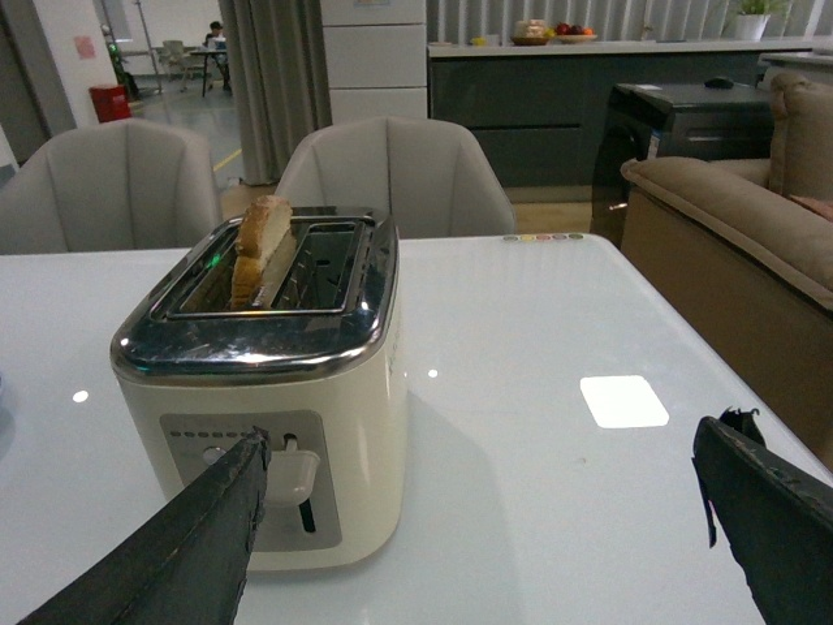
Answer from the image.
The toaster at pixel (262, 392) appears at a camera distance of 0.25 m.
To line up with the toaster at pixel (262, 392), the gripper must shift left.
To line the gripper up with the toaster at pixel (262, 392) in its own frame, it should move 0.09 m left and 0.09 m down.
